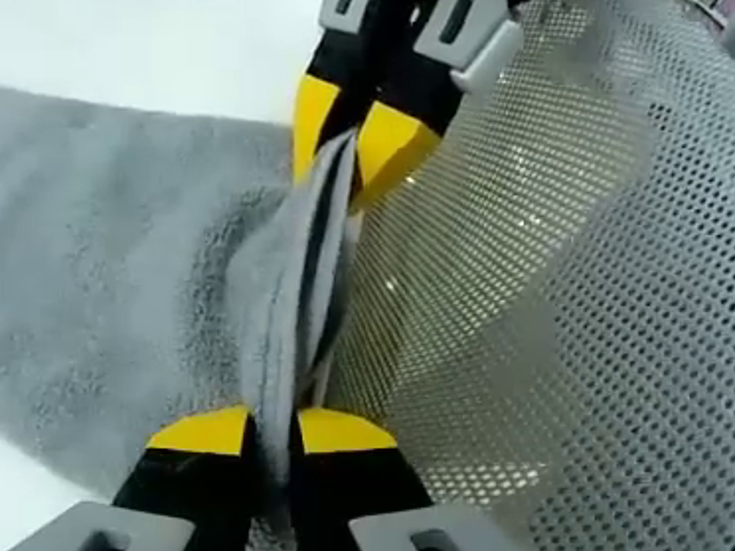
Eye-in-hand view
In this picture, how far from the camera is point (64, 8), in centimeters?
28.2
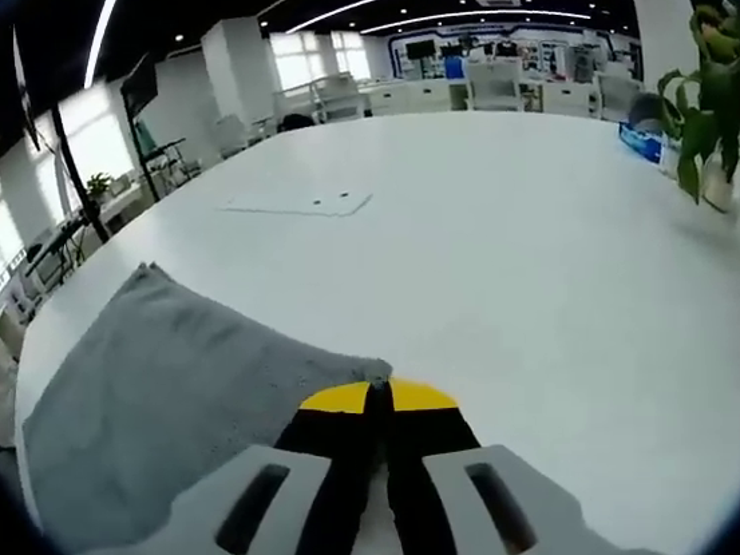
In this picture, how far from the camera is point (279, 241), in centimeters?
28.2
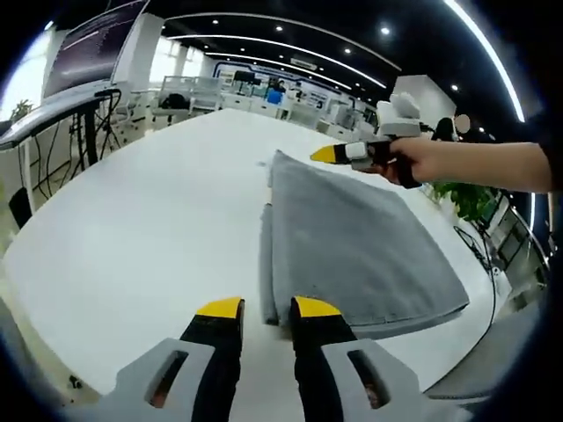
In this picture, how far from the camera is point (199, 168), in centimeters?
26.7
